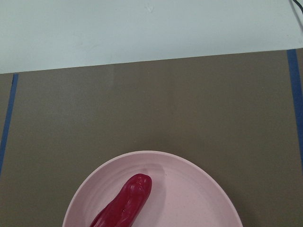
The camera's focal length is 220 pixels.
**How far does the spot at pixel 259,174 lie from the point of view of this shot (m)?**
0.244 metres.

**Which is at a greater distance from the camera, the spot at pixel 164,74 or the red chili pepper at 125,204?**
The spot at pixel 164,74.

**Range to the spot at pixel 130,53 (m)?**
0.428 metres.

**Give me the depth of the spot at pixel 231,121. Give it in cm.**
26.4 centimetres.

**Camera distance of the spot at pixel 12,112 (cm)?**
34.6 centimetres.

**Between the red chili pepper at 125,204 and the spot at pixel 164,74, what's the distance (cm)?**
17.1 centimetres.

